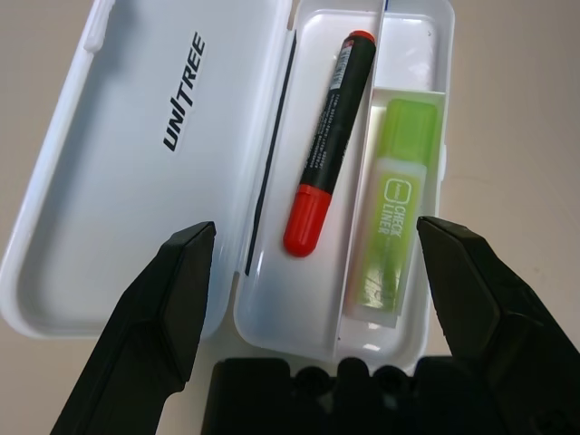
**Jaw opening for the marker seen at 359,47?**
1.6 cm

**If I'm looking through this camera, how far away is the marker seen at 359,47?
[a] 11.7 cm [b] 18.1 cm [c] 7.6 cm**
b

